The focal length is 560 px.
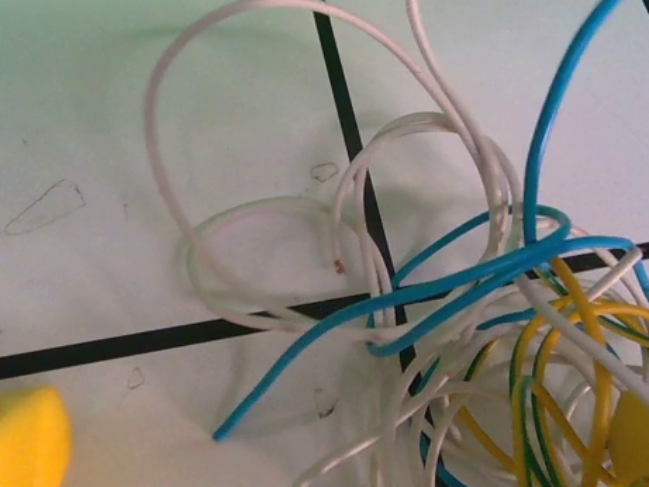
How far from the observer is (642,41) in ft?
0.500

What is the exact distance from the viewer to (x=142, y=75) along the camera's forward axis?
0.400 feet

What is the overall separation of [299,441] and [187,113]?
0.235 ft

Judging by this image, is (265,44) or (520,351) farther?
(265,44)

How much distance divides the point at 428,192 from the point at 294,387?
0.171ft

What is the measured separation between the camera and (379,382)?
11.1 cm

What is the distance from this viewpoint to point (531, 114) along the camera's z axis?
5.41 inches

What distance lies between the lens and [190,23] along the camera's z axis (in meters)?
0.128

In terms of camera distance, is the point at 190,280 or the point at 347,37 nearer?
the point at 190,280

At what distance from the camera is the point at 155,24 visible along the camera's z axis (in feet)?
0.415

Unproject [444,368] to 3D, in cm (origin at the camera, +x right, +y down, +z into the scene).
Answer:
(2.4, 2.5, 11.2)

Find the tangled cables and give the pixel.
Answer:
(501,297)

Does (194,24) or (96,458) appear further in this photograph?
(194,24)

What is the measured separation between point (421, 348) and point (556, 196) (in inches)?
2.01

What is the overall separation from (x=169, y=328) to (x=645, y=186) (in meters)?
0.118

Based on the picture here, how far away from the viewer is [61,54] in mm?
120

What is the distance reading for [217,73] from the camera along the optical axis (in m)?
0.125

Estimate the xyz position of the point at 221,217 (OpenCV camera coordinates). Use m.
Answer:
(-0.021, -0.005, 0.115)
